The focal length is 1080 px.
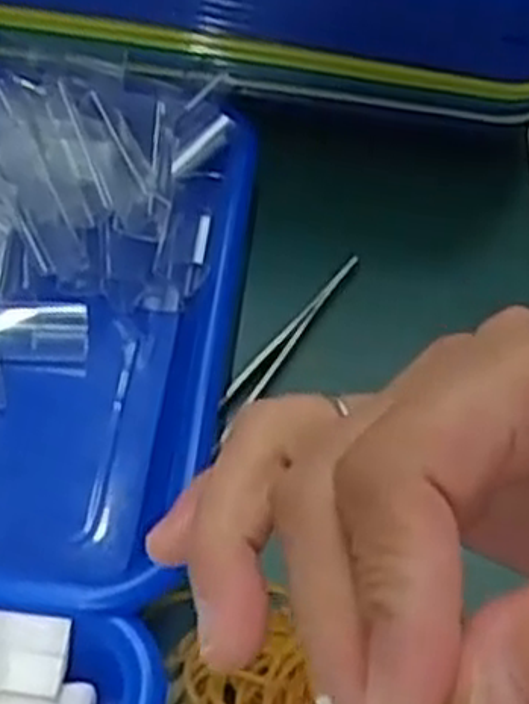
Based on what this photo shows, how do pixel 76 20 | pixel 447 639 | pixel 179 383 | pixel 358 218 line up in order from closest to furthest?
pixel 447 639
pixel 179 383
pixel 76 20
pixel 358 218

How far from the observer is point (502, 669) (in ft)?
0.554

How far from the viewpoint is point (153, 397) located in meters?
0.390

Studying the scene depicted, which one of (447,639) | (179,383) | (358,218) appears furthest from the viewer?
(358,218)

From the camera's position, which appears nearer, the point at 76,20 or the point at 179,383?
the point at 179,383

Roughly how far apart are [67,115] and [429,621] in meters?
0.304

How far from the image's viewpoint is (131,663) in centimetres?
29.9

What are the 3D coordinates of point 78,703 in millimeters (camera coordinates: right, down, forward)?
(-51, 96, 297)

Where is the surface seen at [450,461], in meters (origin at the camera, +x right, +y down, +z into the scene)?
(0.030, 0.017, 0.172)

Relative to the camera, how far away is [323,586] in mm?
181

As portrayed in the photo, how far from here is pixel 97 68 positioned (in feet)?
1.515

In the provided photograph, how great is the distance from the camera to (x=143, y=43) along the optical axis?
0.458 meters

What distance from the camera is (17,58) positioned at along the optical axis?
461 millimetres

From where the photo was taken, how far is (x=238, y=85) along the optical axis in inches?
18.48

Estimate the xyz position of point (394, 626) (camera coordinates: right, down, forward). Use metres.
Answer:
(0.020, 0.042, 0.164)

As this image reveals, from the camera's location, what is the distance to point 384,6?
1.451 ft

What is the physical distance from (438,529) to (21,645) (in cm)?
16.7

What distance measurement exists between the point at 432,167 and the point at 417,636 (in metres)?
0.358

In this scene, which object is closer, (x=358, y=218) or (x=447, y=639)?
(x=447, y=639)

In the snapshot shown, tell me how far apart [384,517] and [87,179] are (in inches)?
11.07

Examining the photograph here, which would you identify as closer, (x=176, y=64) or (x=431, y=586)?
(x=431, y=586)

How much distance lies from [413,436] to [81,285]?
25.4 centimetres

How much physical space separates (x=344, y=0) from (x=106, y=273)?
15.1 cm
